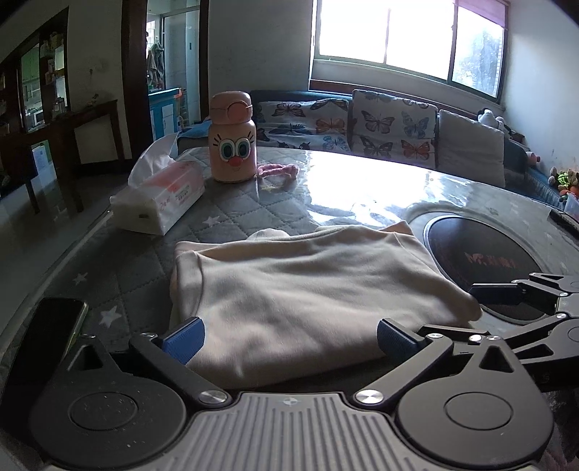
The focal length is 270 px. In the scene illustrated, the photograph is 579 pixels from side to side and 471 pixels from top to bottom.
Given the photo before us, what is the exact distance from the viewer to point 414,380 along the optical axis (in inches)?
2.64

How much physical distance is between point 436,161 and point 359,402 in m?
2.003

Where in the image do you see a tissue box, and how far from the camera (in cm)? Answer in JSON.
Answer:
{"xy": [163, 196], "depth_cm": 29.6}

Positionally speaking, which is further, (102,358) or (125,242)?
(125,242)

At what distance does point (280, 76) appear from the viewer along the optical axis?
1.671 meters

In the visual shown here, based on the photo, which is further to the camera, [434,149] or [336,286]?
[434,149]

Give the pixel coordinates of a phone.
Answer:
(54,333)

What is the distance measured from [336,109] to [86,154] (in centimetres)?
254.2

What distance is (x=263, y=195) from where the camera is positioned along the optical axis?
40.5 centimetres

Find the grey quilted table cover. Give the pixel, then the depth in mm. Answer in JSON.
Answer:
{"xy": [232, 225], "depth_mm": 338}

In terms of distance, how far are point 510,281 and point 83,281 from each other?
542 millimetres

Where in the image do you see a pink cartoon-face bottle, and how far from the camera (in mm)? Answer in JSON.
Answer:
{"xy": [233, 138], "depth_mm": 387}

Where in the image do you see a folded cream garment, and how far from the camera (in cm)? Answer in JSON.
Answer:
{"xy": [308, 290], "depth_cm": 22.2}

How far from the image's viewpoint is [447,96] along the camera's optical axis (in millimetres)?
1999

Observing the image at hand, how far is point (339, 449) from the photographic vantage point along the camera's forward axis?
4.3cm

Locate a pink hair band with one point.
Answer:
[277,170]

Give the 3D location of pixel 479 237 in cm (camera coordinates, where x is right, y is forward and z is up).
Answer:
(30.6, 36.0, 2.8)

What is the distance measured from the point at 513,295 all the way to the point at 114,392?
0.267 m

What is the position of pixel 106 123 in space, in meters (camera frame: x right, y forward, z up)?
(-1.786, 1.891, 1.260)

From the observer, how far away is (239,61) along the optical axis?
160.9 cm

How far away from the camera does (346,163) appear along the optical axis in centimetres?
54.5

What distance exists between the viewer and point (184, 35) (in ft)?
9.082

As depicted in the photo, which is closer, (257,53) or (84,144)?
(257,53)
